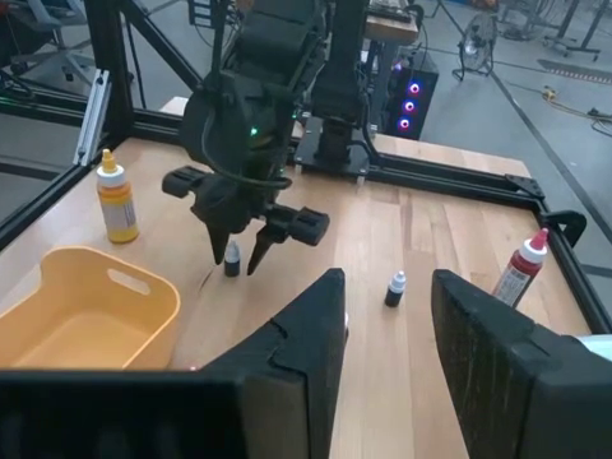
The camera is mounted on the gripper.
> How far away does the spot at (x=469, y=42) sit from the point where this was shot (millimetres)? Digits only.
4523
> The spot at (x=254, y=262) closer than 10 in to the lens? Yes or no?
no
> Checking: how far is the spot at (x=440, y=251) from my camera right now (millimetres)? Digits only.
585
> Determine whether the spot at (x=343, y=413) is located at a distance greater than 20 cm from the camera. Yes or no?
yes
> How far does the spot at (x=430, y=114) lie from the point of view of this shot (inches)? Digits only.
137.7
